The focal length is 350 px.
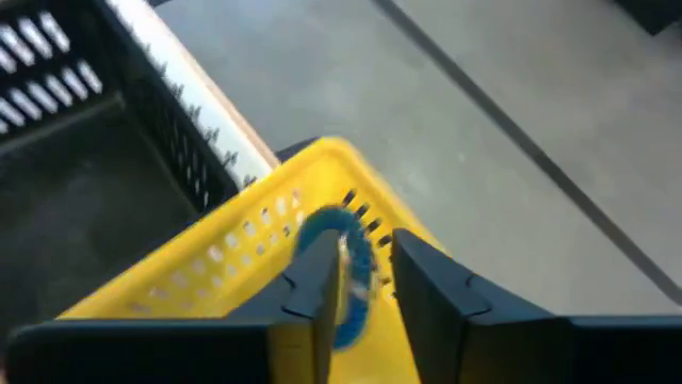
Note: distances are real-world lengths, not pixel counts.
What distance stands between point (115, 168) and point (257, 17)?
1.26 metres

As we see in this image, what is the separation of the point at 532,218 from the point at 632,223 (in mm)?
432

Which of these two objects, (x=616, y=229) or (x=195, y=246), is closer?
(x=195, y=246)

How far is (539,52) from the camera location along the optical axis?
156.0 cm

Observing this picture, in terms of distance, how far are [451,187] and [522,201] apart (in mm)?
279

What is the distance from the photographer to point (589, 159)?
139.3cm

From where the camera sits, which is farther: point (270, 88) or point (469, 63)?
point (469, 63)

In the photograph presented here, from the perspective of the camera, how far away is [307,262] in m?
0.08

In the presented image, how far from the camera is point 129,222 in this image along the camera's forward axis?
278mm

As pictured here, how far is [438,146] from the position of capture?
128.5 centimetres

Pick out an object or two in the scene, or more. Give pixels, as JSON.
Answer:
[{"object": "yellow basket", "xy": [223, 266]}, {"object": "blurred blue ring", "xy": [346, 261]}]

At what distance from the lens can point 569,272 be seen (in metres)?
1.19

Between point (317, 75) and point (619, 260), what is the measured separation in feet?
4.26

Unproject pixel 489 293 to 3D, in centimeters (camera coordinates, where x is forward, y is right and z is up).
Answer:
(6.7, 2.9, -2.0)

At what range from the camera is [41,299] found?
250 millimetres

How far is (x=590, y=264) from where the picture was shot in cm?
121.8

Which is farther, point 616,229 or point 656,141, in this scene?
point 656,141

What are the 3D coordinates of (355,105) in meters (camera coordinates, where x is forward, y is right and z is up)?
(1.285, 0.060, 0.316)
